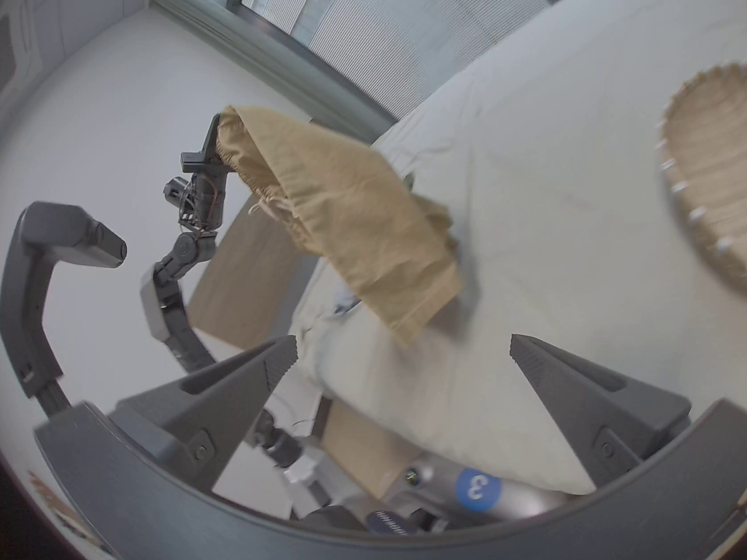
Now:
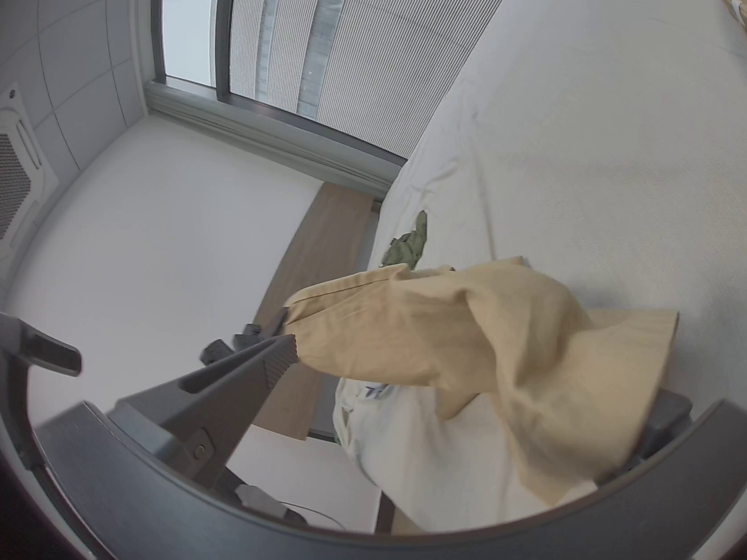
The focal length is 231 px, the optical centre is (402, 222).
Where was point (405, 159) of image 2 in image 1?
[395, 118]
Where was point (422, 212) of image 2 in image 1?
[410, 175]
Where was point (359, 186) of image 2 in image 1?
[346, 130]
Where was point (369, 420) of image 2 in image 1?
[331, 334]
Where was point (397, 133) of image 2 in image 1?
[396, 91]
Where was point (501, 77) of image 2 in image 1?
[511, 89]
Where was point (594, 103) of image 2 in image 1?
[564, 147]
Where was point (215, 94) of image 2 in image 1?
[225, 1]
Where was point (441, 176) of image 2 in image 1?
[435, 149]
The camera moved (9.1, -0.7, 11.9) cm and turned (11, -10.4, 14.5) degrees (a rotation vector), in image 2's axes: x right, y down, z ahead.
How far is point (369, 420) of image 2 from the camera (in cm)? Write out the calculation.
Match in image 1: (331, 334)
Lens distortion: too large to triangulate
Depth by eye: about 48.4 cm
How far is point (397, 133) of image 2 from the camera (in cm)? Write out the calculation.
Match in image 1: (396, 91)
Lens distortion: too large to triangulate
Depth by eye: about 165.8 cm
